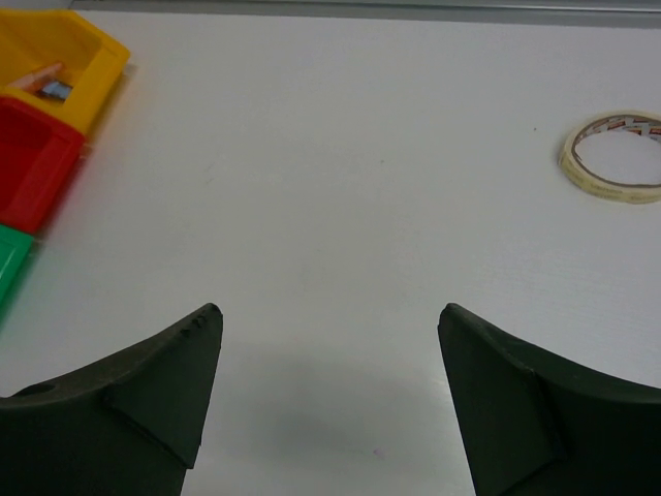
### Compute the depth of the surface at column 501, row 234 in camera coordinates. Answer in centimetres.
34cm.

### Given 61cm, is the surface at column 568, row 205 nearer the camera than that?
yes

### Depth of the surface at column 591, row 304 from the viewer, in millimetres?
Somewhere near 312mm.

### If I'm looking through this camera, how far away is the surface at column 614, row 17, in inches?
It's about 16in away.

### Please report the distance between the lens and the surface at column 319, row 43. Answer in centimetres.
Estimated at 46cm.

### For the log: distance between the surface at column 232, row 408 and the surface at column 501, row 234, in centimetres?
Looks like 27cm.

